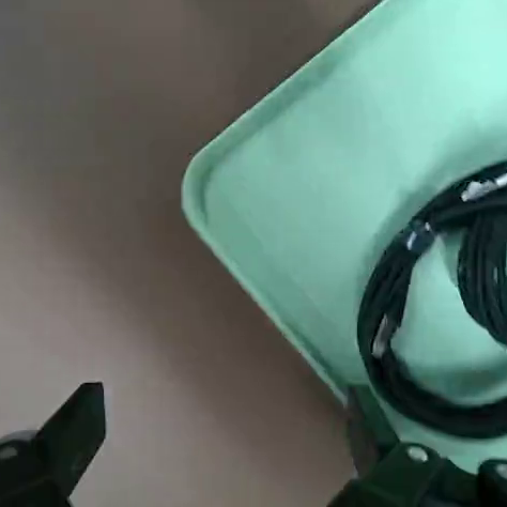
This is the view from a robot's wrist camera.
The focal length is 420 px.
jaw alignment to the green tray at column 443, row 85:
13 cm to the right / 15 cm up
the green tray z distance from camera:
27 cm
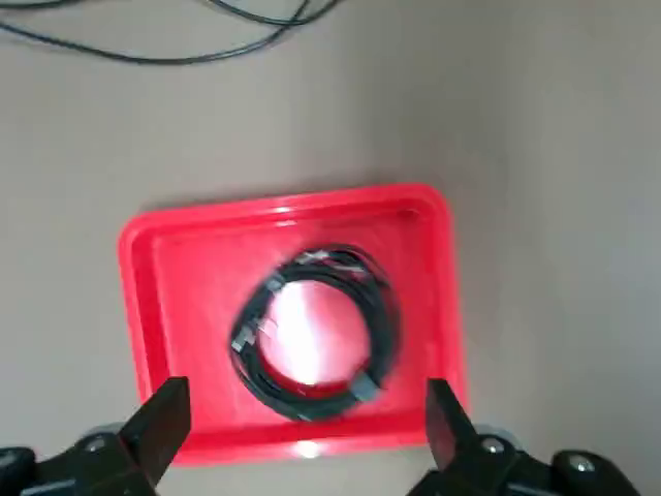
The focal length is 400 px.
jaw alignment to the red tray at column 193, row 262:
14 cm to the left / 1 cm up
the red tray z distance from camera:
42 cm
